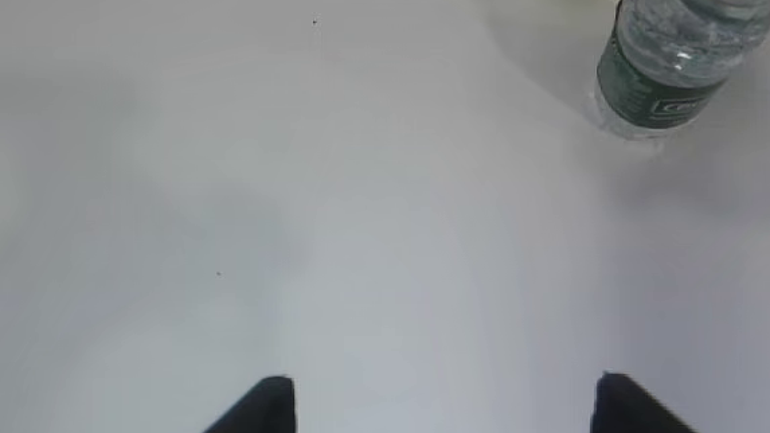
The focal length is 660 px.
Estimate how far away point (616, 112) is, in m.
0.36
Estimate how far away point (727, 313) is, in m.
0.35
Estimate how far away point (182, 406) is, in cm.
37.8
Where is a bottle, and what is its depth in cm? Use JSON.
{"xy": [700, 7], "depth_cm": 25.6}
